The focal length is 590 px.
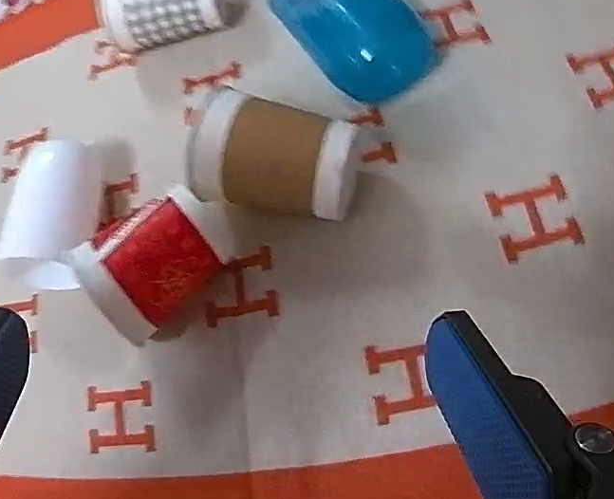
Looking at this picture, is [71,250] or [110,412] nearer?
[71,250]

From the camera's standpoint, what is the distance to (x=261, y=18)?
0.432m

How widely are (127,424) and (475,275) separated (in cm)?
22.3

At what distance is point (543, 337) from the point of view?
29.2 centimetres

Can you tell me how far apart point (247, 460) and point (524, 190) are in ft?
0.717

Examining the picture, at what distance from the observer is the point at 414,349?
0.310 m

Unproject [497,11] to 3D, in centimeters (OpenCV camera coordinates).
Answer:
(14.0, -16.3, 37.4)

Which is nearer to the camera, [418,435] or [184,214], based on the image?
[418,435]

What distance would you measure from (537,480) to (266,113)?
10.48 inches

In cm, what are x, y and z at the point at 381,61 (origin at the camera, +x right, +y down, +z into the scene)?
(4.7, -11.3, 33.9)

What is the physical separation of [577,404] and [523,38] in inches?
9.36

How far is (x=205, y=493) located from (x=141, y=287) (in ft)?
0.406

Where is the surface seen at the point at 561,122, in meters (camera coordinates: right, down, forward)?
(0.160, -0.073, 0.332)

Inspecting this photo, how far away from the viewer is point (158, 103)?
42.8 cm

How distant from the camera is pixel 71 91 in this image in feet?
1.518

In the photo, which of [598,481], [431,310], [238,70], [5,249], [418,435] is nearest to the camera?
[598,481]

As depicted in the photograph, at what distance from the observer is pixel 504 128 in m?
0.341

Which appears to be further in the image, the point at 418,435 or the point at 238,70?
the point at 238,70

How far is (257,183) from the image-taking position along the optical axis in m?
0.316

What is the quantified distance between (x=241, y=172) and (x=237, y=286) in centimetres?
7.6

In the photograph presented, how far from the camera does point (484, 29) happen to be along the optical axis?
0.371 meters

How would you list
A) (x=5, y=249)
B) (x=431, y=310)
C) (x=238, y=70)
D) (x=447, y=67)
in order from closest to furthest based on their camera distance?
(x=431, y=310)
(x=5, y=249)
(x=447, y=67)
(x=238, y=70)

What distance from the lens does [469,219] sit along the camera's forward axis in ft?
1.077
